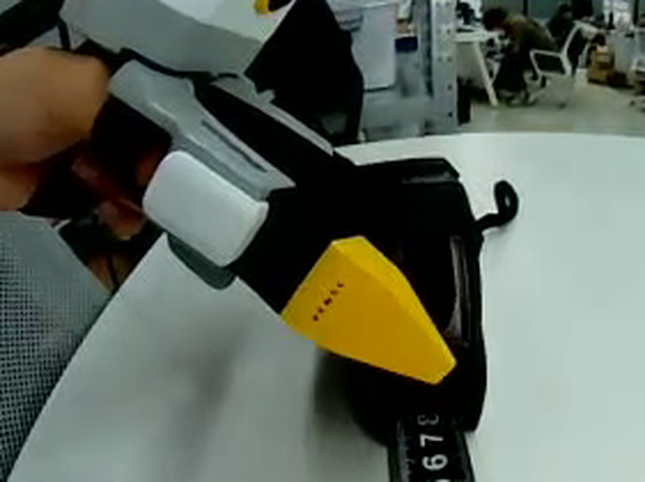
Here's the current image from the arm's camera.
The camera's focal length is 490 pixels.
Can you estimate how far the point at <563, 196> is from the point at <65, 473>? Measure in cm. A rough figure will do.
37 cm.
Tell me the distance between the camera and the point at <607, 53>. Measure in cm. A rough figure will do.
383 cm.
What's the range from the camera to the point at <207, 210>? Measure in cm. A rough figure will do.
13 cm.
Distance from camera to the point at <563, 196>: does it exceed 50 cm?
No.
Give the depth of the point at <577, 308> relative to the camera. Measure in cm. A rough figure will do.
22 cm.
